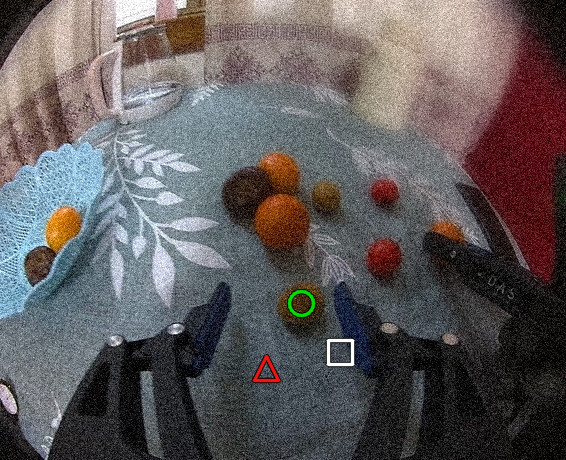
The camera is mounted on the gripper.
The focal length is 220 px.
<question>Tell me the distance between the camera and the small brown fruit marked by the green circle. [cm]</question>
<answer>approx. 11.7 cm</answer>
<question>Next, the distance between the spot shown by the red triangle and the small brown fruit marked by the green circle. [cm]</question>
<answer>approx. 4.4 cm</answer>
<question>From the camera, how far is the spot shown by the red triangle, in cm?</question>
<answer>approx. 10.7 cm</answer>
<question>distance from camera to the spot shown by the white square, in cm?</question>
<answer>approx. 11.6 cm</answer>
